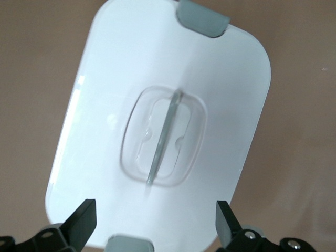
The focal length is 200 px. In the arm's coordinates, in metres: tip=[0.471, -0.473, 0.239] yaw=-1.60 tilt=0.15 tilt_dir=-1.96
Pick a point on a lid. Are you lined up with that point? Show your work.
Lid: pixel (104, 104)
Spot straight below the gripper: (150, 165)
Error right in the picture ≈ -0.053 m
Error up in the picture ≈ 0.079 m
Picture right, in the arm's axes = (cos(yaw), sin(yaw)) = (cos(-1.60), sin(-1.60)) = (-0.029, -1.000)
Picture up, in the arm's axes = (-sin(yaw), cos(yaw)) = (1.000, -0.029)
Move = error right · picture right + error up · picture up = -0.053 · (-0.029, -1.000) + 0.079 · (1.000, -0.029) = (0.081, 0.051) m
Goal = tip + move = (0.471, -0.473) + (0.081, 0.051) = (0.552, -0.422) m
Distance to move = √(0.081² + 0.051²) = 0.096 m
Lined up (within 0.02 m)? 0.096 ≥ 0.02, so no
